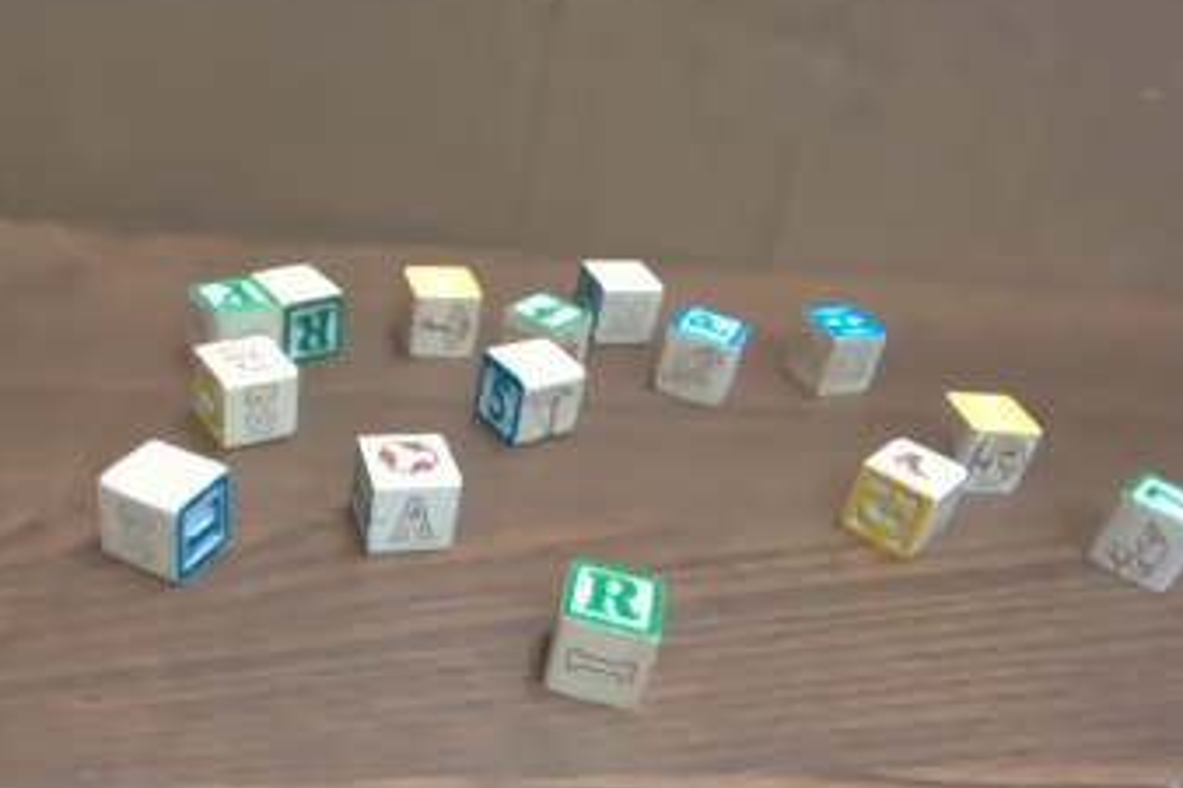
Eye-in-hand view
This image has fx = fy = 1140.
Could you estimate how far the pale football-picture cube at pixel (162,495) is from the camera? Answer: 35.4 cm
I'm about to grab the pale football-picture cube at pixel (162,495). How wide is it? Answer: 4.1 cm
